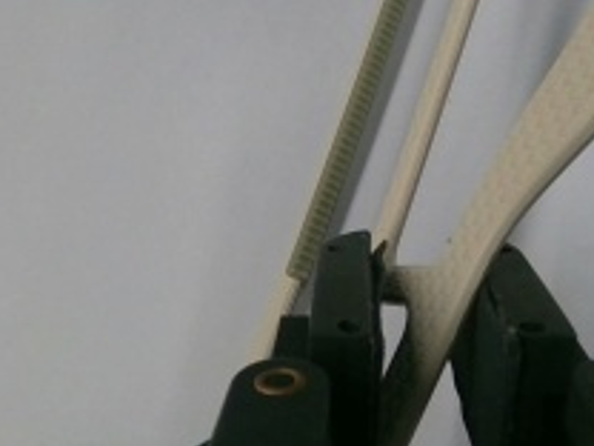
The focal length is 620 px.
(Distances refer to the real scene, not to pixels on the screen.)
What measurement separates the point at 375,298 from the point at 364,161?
0.263 ft

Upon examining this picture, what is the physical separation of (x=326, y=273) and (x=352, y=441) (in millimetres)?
26

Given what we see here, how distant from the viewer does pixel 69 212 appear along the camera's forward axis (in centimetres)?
22.3

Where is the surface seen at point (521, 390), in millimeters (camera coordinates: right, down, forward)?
(27, 20, 73)

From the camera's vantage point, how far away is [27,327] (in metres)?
0.22

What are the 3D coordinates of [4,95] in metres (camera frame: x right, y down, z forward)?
(-0.120, -0.052, 0.269)

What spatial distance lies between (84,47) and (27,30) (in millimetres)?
44

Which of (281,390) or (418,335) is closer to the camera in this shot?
(281,390)

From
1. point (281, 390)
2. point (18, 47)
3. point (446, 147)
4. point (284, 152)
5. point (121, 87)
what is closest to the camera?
point (281, 390)

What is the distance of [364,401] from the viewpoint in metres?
0.08

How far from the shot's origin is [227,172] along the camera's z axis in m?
0.19

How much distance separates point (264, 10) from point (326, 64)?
0.04 meters

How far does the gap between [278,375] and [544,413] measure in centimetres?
3.3

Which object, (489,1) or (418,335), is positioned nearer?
(418,335)

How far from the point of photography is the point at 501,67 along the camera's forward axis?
0.490 ft

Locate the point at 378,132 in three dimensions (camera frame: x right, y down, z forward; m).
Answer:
(0.022, -0.024, 0.164)

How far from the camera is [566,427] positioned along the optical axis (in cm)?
6.8

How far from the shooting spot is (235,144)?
190 mm

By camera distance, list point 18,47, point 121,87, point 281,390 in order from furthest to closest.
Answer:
point 18,47, point 121,87, point 281,390

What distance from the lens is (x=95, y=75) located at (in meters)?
0.24

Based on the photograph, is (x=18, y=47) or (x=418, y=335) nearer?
(x=418, y=335)

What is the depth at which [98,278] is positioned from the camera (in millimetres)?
204

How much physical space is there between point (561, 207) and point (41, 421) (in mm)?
166
